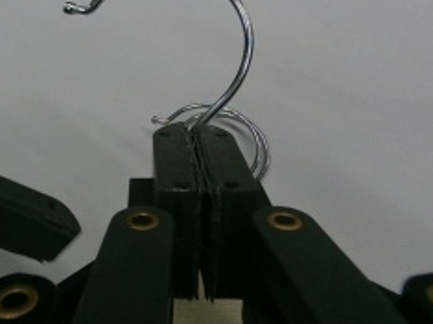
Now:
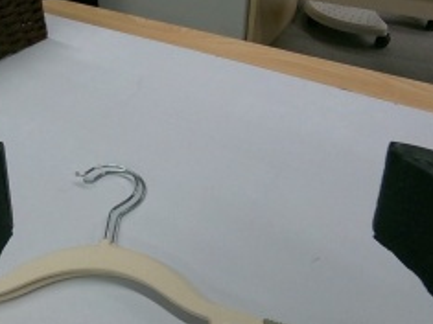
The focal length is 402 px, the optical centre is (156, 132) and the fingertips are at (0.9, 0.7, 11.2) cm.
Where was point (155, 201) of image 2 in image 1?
[282, 173]
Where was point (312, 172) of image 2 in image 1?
out of view
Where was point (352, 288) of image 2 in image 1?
out of view
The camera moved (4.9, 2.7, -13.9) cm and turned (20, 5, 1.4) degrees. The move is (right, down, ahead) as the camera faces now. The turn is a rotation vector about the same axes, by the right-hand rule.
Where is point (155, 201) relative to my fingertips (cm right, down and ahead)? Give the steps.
In image 1: (282, 173)
Lens distortion: small
Without the rotation = (282, 173) rotated by (-20, -5, -1.4) degrees = (258, 320)
Shift in y = 320 − 201 = 119 px
Pixels from centre = 320 − 132 = 188 px
Depth = (focal length × move down − pixels from centre × move ahead) / shift = (402 × 2.7 − 188 × (-13.9)) / 119 = (1085.4 − (-2613.2)) / 119 = 3698.6 / 119 = 31.1 cm
Right of the camera = (x − centre x) × depth / focal length = (155 − 156) × 31.1 / 402 = -0.1 cm
Down from the camera = (y − centre y) × depth / focal length = (201 − 132) × 31.1 / 402 = 5.3 cm
From the fingertips = (right, down, depth) − fingertips = (-0.1, 5.3, 31.1) − (0.9, 0.7, 11.2) = (-1.0, 4.6, 19.9) cm
Would the fingertips close on that exact spot? no
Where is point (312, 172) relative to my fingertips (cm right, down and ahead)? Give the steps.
In image 1: out of view, so can't triangulate
Depth ≈ 32.7 cm
Right of the camera = (x − centre x) × depth / focal length = (312 − 156) × 32.7 / 402 = 12.7 cm
Down from the camera = (y − centre y) × depth / focal length = (172 − 132) × 32.7 / 402 = 3.3 cm
From the fingertips = (right, down, depth) − fingertips = (12.7, 3.3, 32.7) − (0.9, 0.7, 11.2) = (11.8, 2.6, 21.5) cm
Would the fingertips close on that exact spot? no
